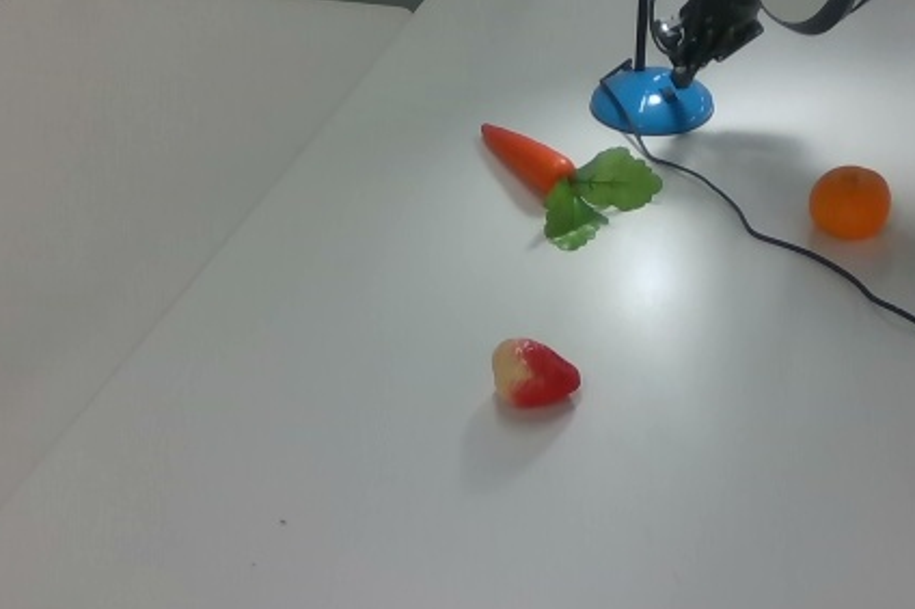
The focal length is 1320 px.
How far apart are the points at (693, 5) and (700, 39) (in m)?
0.046
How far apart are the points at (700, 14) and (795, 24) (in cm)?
20.6
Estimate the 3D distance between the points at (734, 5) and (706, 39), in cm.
6.9
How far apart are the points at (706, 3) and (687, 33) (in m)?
0.050
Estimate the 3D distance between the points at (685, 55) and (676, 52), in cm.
2.5
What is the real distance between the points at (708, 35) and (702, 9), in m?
0.041
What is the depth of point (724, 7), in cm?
129.7
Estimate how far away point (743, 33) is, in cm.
138.7
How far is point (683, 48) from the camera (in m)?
1.396
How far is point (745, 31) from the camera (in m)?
1.381
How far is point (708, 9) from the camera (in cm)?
130.8
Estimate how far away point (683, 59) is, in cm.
138.4
